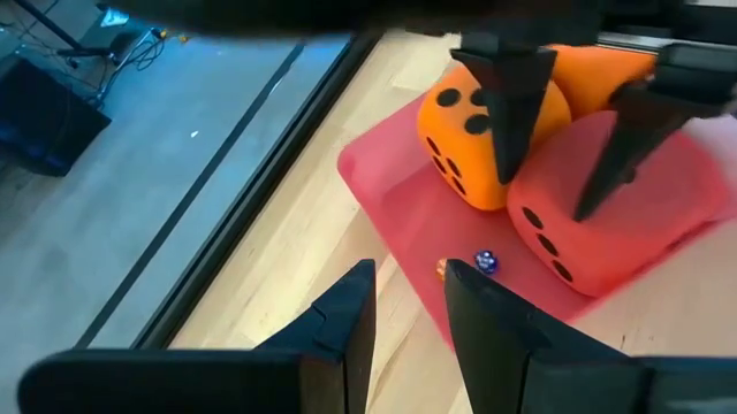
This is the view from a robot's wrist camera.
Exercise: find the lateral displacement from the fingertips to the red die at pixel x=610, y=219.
right 11.6 cm
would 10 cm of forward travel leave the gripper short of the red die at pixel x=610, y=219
no
